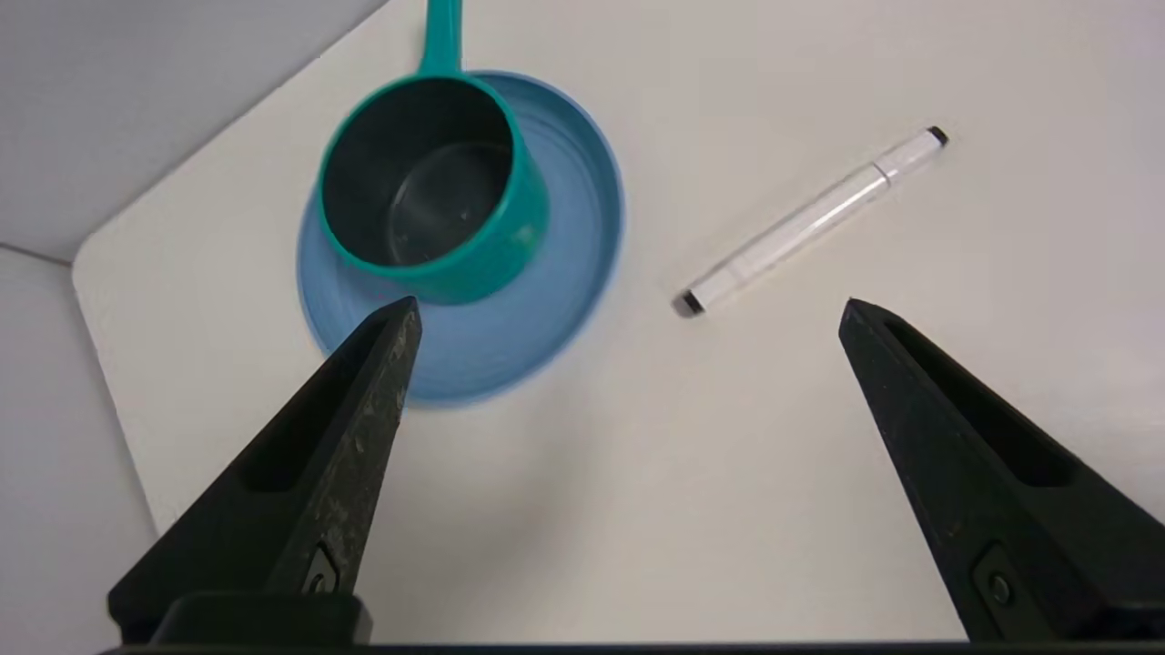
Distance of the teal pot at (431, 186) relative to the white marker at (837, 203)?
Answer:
Approx. 23.4 cm.
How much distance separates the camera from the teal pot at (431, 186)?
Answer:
Approx. 36.4 cm.
